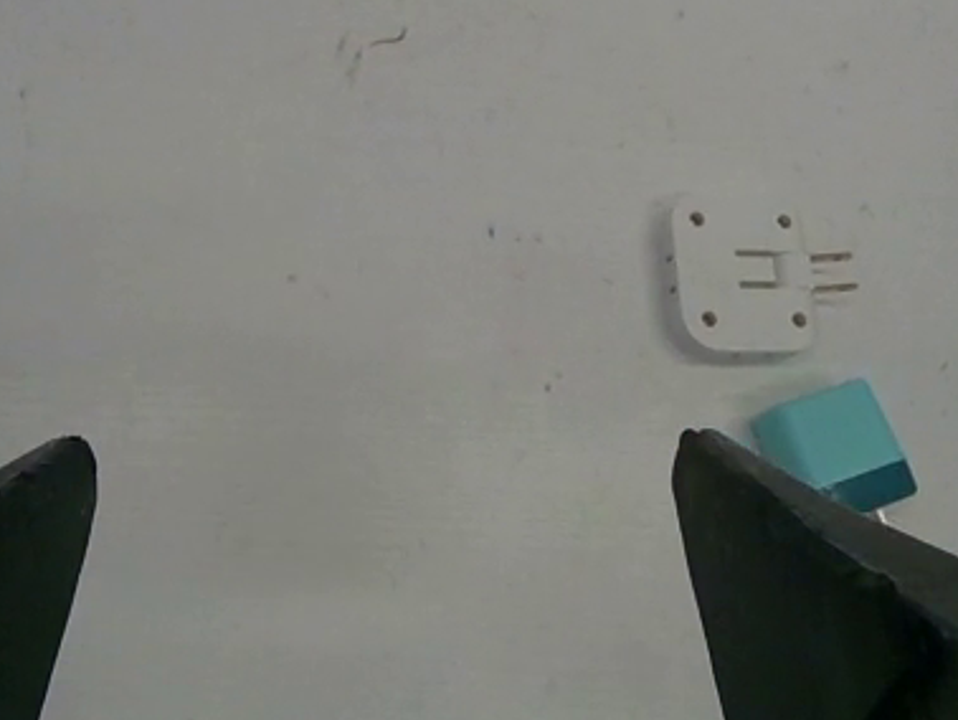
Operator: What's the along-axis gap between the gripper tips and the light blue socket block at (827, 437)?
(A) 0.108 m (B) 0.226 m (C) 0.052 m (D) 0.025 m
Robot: (A)
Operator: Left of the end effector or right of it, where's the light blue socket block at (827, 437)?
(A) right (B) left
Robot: (A)
